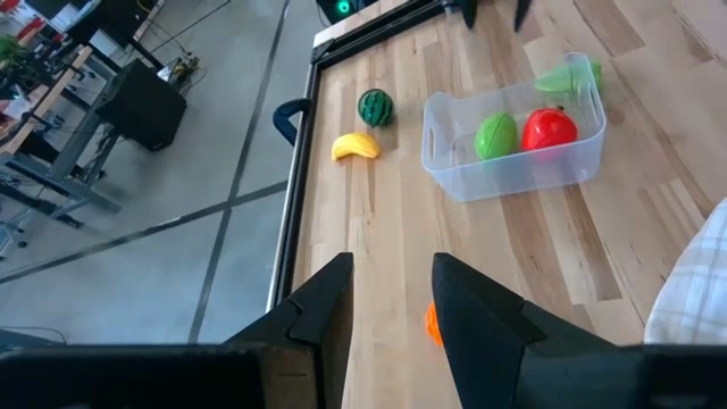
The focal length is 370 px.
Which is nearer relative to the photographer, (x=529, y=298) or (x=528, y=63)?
(x=529, y=298)

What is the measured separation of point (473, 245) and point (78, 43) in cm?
395.8

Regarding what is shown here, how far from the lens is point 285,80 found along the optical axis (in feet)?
9.31

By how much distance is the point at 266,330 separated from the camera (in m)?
0.06

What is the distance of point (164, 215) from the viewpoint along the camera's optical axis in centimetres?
264.1

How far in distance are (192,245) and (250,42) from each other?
228.4 centimetres

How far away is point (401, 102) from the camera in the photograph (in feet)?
2.17

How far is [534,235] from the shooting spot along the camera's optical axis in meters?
0.42

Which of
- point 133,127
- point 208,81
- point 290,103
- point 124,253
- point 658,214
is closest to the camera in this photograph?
point 658,214

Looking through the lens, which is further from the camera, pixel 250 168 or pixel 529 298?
pixel 250 168

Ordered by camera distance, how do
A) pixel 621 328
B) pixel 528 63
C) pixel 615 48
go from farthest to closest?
pixel 528 63 → pixel 615 48 → pixel 621 328

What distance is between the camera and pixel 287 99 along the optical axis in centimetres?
266.0

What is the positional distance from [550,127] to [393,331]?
0.996ft

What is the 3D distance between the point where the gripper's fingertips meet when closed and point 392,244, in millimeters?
405

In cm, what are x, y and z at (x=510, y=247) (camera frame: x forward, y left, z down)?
(42.8, -16.9, 4.6)

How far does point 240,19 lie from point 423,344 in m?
4.59

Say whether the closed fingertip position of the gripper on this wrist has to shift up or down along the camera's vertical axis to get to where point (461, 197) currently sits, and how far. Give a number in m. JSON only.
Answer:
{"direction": "up", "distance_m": 0.032}

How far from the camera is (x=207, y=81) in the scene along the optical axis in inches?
142.00

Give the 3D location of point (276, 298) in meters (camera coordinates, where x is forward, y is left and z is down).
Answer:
(0.548, 0.133, 0.136)

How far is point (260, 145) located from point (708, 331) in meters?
2.48

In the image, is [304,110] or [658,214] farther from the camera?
[304,110]

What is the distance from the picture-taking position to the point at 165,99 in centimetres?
322.3

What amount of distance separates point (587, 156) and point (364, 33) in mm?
605

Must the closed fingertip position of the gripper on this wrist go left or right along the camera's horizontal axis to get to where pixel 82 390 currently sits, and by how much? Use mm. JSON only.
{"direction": "left", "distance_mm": 38}

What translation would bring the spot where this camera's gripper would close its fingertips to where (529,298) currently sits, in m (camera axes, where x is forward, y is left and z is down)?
(0.280, -0.164, 0.078)

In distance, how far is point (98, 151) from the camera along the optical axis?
3.16 m

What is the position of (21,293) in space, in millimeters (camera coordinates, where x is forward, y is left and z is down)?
(3146, 2981, 746)
